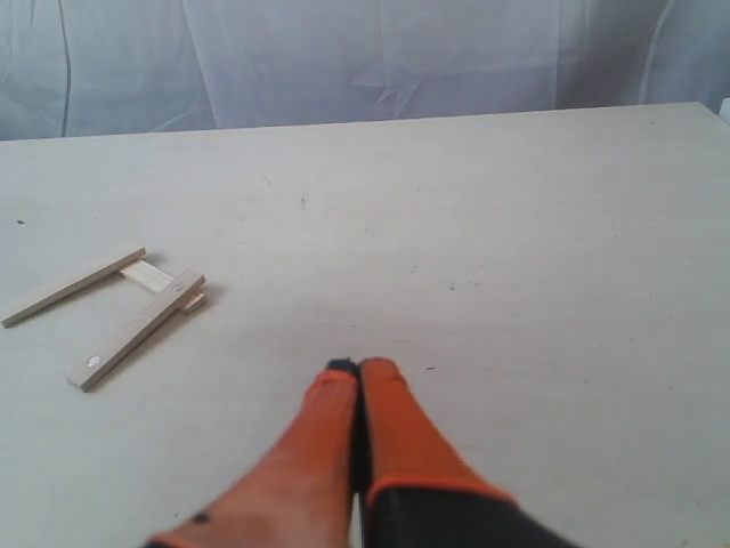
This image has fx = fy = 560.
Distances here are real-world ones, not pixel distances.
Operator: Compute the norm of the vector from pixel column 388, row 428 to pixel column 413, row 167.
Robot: roughly 499 millimeters
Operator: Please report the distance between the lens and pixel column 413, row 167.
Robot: roughly 572 millimeters
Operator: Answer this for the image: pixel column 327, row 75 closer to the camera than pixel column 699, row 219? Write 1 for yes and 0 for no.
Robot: 0
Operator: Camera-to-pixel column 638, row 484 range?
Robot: roughly 279 millimeters
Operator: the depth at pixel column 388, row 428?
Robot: roughly 87 millimeters
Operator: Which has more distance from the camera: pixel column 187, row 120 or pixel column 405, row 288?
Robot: pixel column 187, row 120
